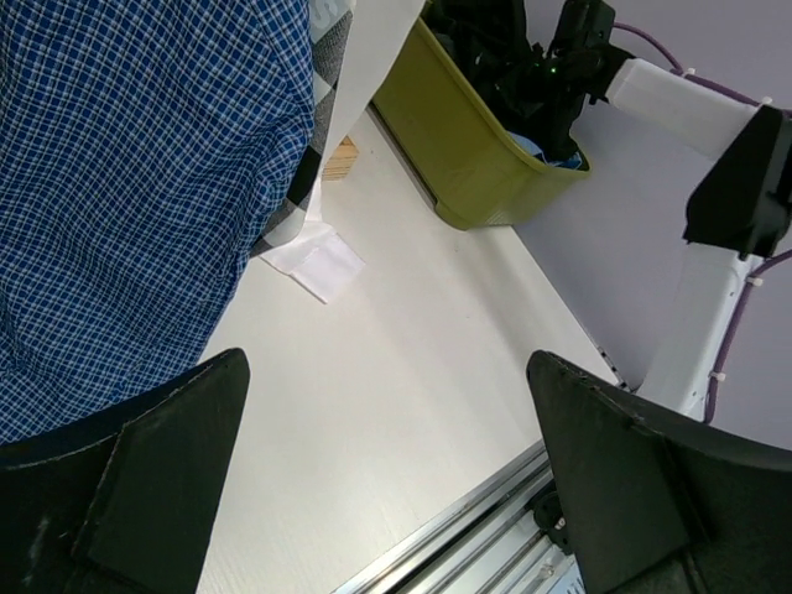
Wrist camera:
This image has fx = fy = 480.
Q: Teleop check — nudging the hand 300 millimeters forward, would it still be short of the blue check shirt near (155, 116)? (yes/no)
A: No
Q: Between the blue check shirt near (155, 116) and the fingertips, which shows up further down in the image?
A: The fingertips.
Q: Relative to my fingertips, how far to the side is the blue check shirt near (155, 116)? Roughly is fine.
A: 124 millimeters to the left.
